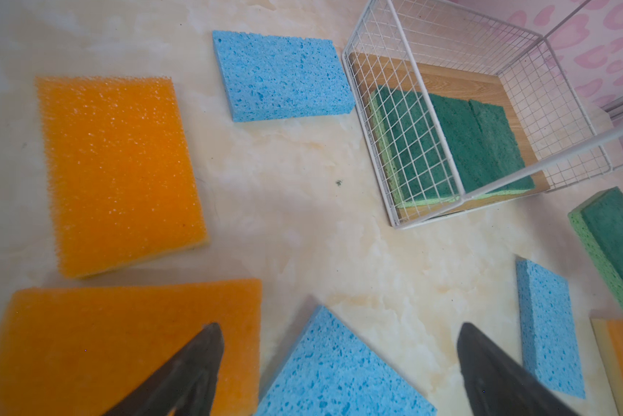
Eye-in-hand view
[request] To place the blue sponge at 284,79 at the green sponge at 607,242, which direction across the image would it travel, left or right?
[reply] right
[request] The blue sponge at 284,79 stays where it is. Does the orange sponge at 127,214 need to be moved left or right to reach it?
[reply] right
[request] Would you say the green sponge at 607,242 is farther from the viewer than the orange sponge at 127,214, or closer to the viewer?
[reply] farther
[request] With the orange sponge at 127,214 as the destination, does the blue sponge at 284,79 travel closer to the camera or farther from the camera?
[reply] closer
[request] So the gripper's too far from the orange sponge at 127,214 — which way should it move in the image, up or down?
[reply] up
